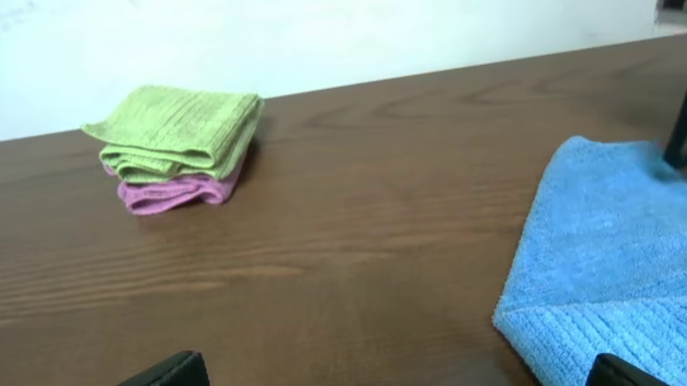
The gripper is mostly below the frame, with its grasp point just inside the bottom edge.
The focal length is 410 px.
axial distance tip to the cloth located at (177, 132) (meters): 0.321
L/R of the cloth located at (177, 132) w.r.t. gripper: left
